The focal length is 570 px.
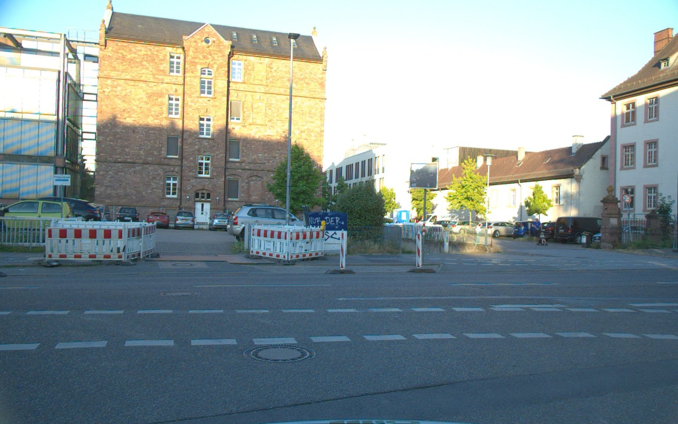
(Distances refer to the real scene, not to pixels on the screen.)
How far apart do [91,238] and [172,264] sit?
7.79ft

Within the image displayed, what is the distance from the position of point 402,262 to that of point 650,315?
11257mm

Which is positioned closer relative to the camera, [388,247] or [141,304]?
[141,304]

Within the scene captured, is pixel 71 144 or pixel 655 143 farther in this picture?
pixel 71 144

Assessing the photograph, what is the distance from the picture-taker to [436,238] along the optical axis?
124 feet

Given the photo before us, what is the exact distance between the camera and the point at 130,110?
2183 inches

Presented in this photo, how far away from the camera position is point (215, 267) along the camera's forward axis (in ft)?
55.3

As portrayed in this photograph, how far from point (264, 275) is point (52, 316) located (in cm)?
811

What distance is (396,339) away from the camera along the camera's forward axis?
267 inches

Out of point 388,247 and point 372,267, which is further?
point 388,247

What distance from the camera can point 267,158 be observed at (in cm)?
5918

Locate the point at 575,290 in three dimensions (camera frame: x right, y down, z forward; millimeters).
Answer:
(4932, 1671, 12182)

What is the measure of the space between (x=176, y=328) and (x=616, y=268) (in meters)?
17.6

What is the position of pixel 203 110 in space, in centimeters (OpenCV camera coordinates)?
(-1403, -933, 5683)

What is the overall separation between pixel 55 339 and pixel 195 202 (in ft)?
170

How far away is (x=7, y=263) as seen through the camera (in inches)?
645

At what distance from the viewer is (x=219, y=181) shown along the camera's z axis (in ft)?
188

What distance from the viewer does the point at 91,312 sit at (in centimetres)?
771

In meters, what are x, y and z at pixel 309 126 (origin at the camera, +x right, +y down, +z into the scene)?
(-3.68, -8.28, 60.52)

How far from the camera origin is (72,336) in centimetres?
636

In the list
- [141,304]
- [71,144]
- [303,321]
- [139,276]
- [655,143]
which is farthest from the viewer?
[71,144]

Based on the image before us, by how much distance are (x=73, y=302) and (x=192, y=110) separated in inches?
1977

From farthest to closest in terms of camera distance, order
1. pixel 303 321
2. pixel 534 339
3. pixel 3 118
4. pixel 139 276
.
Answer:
pixel 3 118 > pixel 139 276 > pixel 303 321 > pixel 534 339
